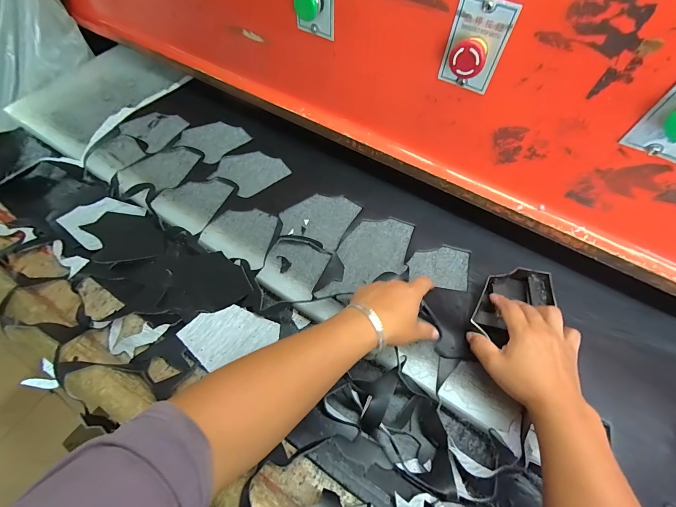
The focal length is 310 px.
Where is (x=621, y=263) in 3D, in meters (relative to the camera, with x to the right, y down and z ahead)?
(0.380, 0.013, 0.422)

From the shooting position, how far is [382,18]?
0.374 m

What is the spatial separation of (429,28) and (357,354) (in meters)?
0.371

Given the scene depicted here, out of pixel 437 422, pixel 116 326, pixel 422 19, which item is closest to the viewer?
pixel 422 19

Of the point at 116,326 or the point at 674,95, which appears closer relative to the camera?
the point at 674,95

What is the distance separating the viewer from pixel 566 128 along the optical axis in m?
0.357

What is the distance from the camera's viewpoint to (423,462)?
38.6cm

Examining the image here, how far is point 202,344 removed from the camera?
0.433m

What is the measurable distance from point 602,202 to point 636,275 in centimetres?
11.6

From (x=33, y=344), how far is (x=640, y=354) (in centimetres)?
81.6

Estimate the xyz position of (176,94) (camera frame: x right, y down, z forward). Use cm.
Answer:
(-33.2, -32.8, 64.6)

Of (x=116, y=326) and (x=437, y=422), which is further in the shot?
(x=116, y=326)

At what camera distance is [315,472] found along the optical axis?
1.217ft

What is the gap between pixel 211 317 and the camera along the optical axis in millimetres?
451

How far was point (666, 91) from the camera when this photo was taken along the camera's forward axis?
28.9 centimetres

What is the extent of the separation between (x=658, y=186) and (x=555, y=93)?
0.518ft

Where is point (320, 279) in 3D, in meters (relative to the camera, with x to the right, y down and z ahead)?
(-0.026, 0.039, 0.462)

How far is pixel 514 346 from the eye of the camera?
35.4cm

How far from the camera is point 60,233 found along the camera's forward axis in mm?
519

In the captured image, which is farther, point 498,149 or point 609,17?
point 498,149

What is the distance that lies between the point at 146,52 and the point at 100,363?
631 millimetres

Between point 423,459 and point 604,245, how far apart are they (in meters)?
0.369

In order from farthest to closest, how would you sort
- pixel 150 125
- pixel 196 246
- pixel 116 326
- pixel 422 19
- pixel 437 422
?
1. pixel 150 125
2. pixel 196 246
3. pixel 116 326
4. pixel 437 422
5. pixel 422 19
